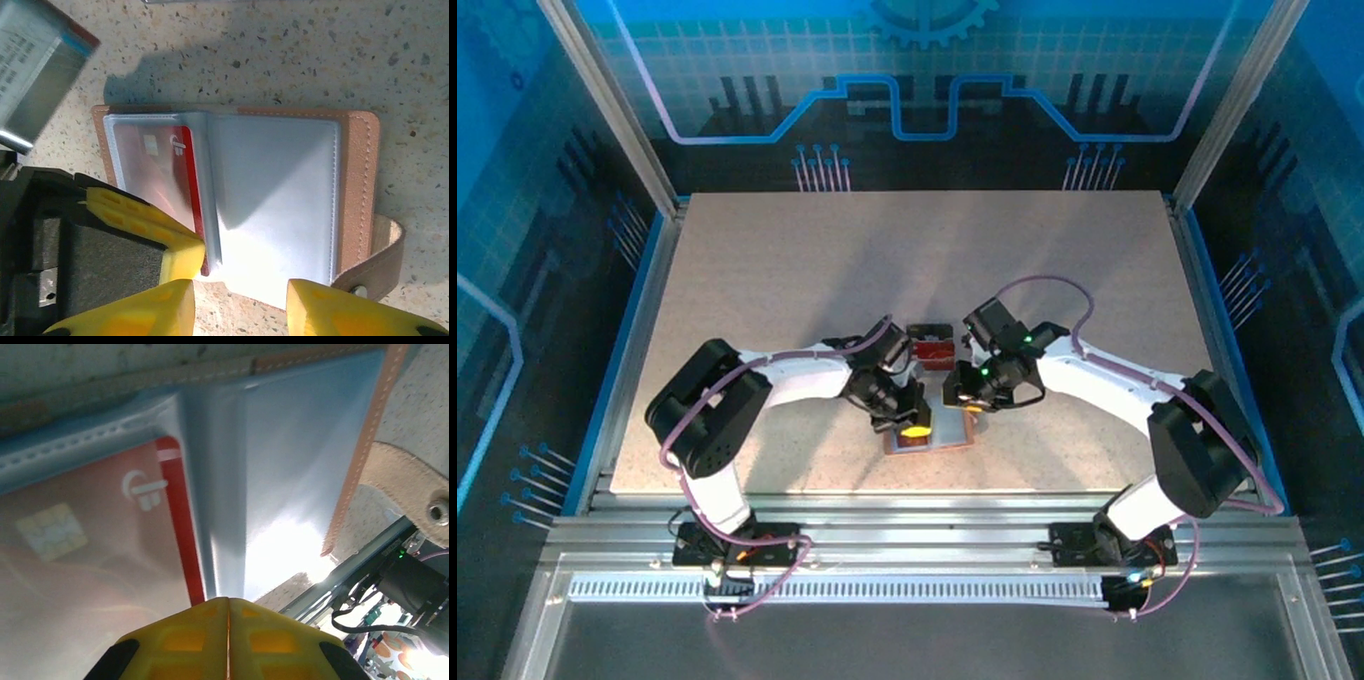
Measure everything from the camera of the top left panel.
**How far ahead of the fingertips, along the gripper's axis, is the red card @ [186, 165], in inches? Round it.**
~3 inches.

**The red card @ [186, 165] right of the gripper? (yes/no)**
No.

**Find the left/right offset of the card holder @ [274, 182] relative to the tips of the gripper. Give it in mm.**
15 millimeters to the right.

